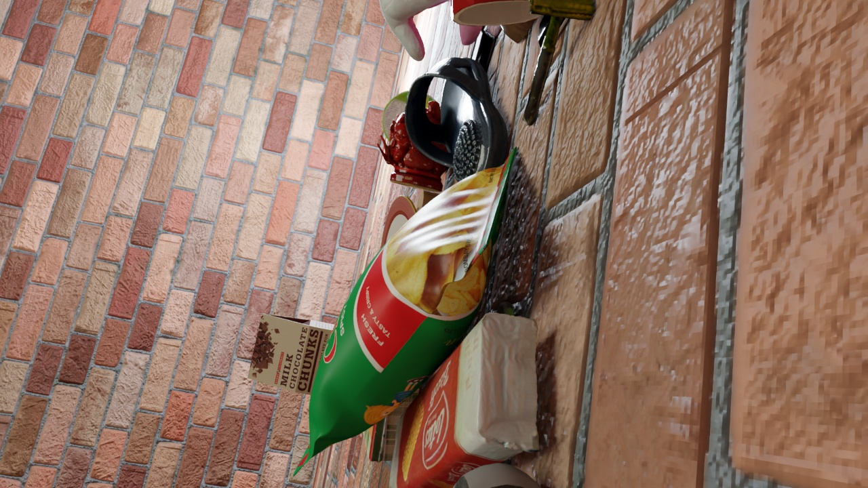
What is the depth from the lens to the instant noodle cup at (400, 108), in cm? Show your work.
Edges: (383, 136), (429, 95)
Real span across the view: about 10.1 cm
Apparent span = sqrt((429 - 383)^2 + (136 - 95)^2) = 62 px
Focal length: about 620 px
Distance from the camera = focal length * real span / apparent span = 620 * 10.1 / 62 = 101.0 cm
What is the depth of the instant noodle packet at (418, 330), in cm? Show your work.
Edges: (506, 189), (294, 473)
Real span across the view: about 28.4 cm
Apparent span = sqrt((506 - 294)^2 + (473 - 189)^2) = 354 px
Distance from the camera = focal length * real span / apparent span = 620 * 28.4 / 354 = 49.7 cm
